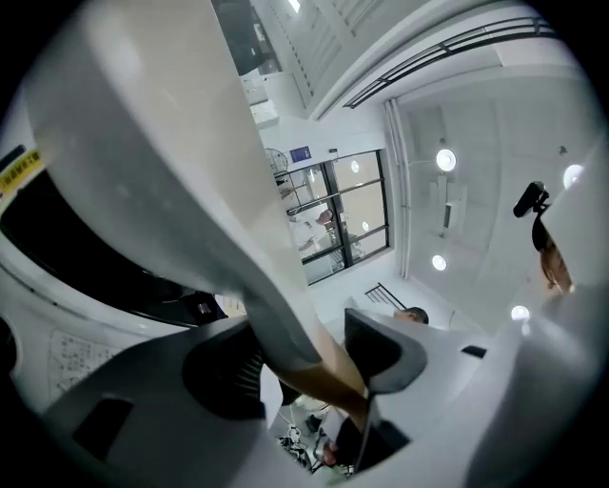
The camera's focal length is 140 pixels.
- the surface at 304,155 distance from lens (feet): 9.8
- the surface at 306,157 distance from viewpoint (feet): 9.9
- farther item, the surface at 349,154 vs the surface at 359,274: surface at 359,274
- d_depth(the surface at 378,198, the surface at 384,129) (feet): 4.0
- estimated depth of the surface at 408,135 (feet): 10.5
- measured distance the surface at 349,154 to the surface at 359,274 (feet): 12.4
